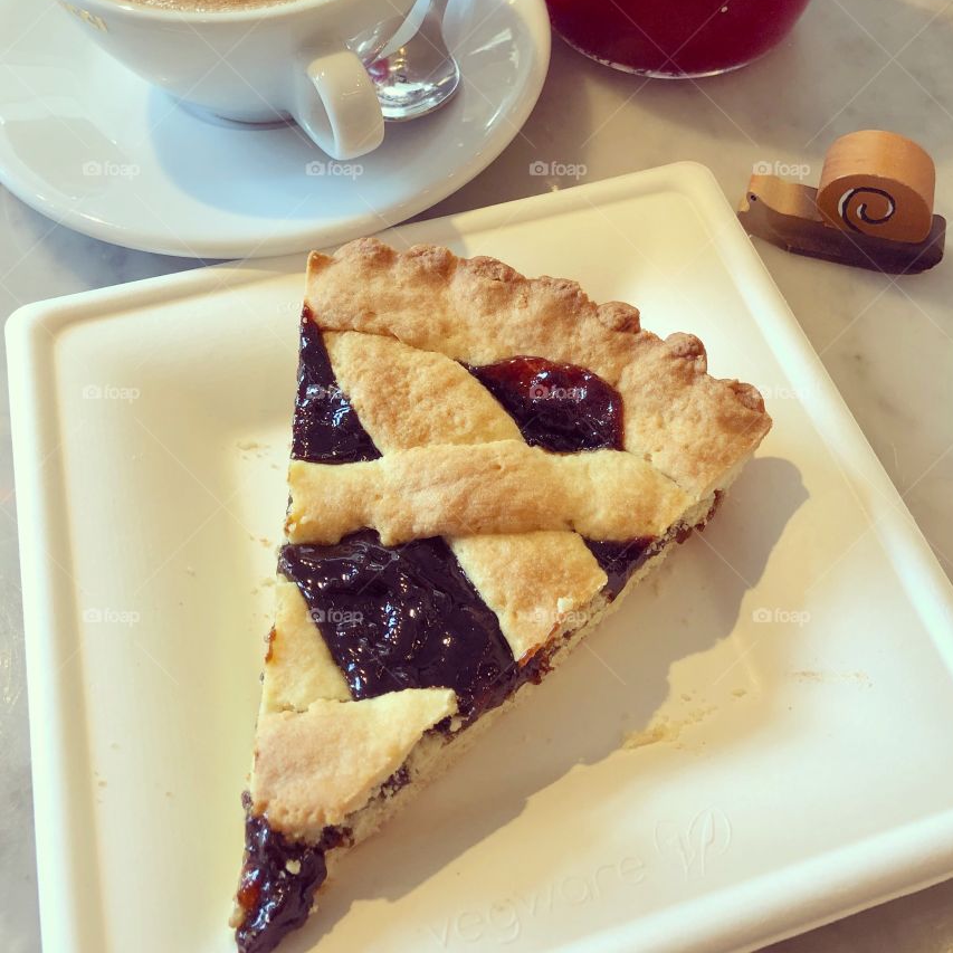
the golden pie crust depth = 33.3 cm
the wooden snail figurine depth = 39.1 cm
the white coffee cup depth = 35.9 cm
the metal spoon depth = 41.3 cm
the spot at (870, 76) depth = 44.3 cm
